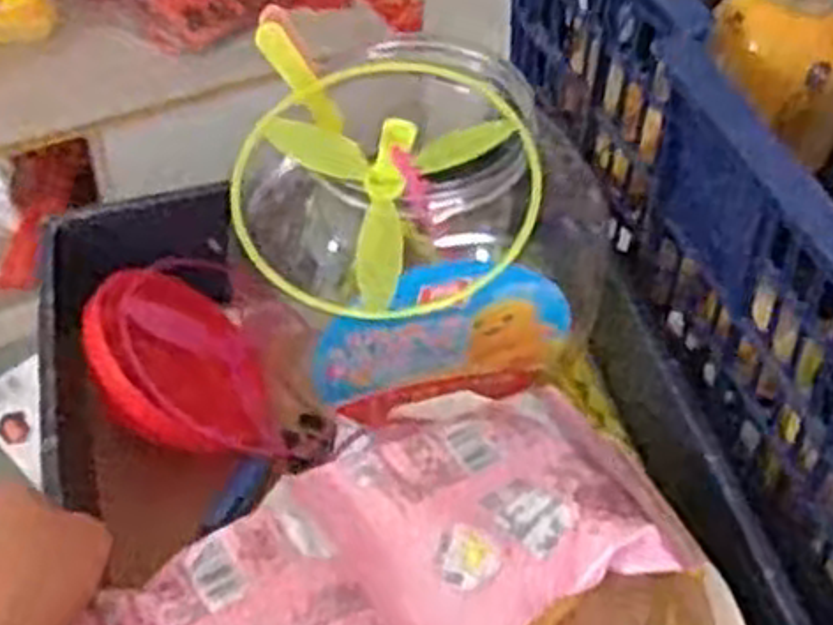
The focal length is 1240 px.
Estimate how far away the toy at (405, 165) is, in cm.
53.4
